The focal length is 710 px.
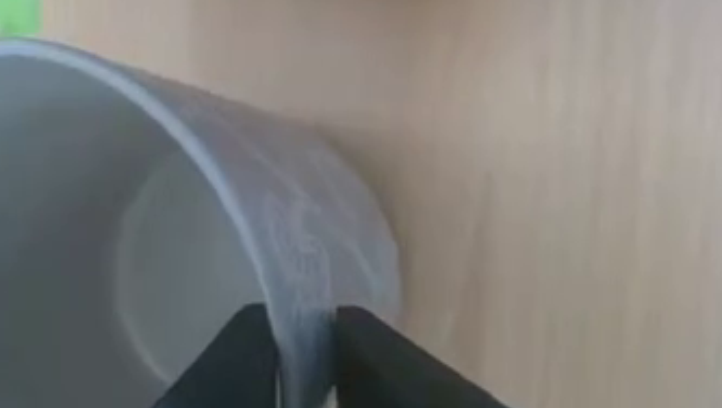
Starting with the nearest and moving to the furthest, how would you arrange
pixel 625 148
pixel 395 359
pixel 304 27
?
1. pixel 395 359
2. pixel 625 148
3. pixel 304 27

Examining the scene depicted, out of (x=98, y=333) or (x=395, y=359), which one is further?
(x=98, y=333)

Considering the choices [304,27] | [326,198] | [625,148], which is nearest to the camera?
[326,198]

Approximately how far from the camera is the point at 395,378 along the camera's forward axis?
0.080 metres

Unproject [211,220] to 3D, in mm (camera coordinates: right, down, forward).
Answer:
(-35, 4, 162)

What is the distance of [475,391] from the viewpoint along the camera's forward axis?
0.078 metres

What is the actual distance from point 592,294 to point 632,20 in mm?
59

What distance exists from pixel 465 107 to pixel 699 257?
58 mm

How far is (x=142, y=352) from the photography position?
6.52 inches

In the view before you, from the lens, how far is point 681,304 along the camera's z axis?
15.7cm

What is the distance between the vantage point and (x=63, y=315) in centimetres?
15.5

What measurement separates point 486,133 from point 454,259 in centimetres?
3.1

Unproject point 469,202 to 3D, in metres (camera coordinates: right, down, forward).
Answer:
(0.025, 0.000, 0.173)

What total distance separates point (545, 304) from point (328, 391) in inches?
3.19

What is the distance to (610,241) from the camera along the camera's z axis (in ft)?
0.531

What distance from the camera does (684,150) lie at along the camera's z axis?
0.514ft

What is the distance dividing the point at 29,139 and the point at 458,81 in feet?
0.324

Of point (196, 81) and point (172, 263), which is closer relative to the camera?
point (172, 263)

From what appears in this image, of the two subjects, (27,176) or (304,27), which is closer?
(27,176)

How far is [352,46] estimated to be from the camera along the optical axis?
18.3cm

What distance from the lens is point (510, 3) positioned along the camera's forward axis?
6.65 inches

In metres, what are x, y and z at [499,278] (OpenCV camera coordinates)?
(0.031, 0.017, 0.170)

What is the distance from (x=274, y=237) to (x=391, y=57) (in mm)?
97
